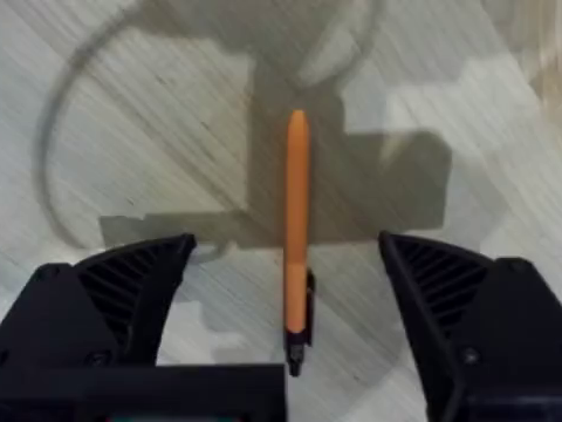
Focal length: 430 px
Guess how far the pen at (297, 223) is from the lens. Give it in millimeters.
198 millimeters
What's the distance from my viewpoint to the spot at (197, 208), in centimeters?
19.9 centimeters
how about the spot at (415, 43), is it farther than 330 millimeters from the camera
no
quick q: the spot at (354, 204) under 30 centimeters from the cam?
yes
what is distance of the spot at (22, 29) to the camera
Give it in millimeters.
162 millimeters
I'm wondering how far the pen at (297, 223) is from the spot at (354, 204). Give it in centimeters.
2.9 centimeters
